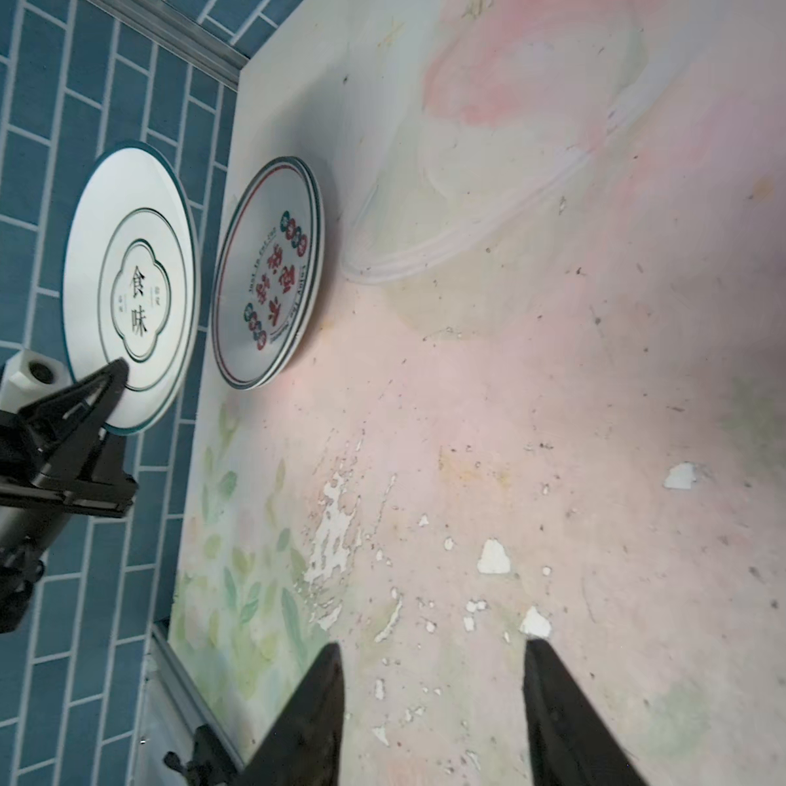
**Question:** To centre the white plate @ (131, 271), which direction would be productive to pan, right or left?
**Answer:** Left

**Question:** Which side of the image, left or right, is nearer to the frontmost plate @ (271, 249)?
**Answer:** Left

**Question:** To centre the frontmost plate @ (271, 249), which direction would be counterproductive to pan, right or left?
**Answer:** Right

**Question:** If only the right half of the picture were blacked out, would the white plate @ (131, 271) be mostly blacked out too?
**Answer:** No

